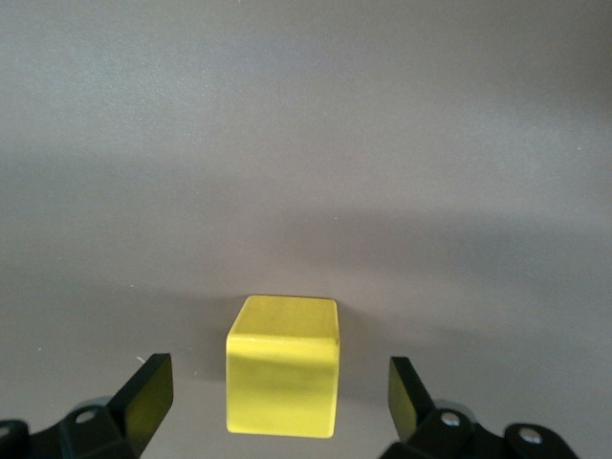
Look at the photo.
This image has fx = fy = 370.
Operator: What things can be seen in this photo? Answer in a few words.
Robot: Yellow block, black gripper jaws, grey surface
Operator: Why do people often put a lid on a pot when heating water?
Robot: A lid keeps heat in, so the water boils faster.
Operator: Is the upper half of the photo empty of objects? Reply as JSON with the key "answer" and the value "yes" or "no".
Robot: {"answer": "yes"}
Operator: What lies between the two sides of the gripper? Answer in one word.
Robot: Block
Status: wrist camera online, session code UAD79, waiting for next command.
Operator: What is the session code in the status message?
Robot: The session code is UAD79.
